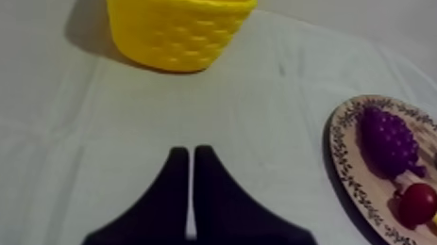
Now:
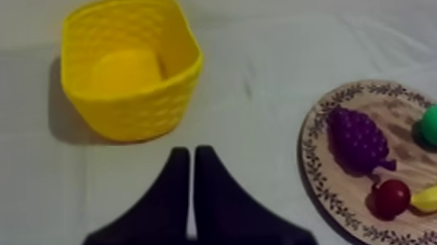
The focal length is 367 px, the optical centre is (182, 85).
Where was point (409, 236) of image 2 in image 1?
out of view
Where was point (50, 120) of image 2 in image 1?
[67, 26]
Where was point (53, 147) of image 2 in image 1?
[62, 48]
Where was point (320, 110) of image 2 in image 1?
[351, 107]
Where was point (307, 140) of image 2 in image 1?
[336, 127]
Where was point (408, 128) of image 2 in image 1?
[431, 154]
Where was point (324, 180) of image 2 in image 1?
[349, 167]
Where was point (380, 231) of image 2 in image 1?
[402, 236]
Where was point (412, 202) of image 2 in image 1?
[436, 217]
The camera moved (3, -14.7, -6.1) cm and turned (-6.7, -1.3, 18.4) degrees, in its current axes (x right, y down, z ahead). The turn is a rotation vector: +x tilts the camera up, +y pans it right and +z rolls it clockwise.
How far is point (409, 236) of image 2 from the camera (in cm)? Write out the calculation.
In image 1: out of view, so can't triangulate
Depth ≈ 38.6 cm
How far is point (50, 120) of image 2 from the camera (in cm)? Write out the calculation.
In image 1: (67, 26)
Lens distortion: too large to triangulate
Depth ≈ 56.8 cm
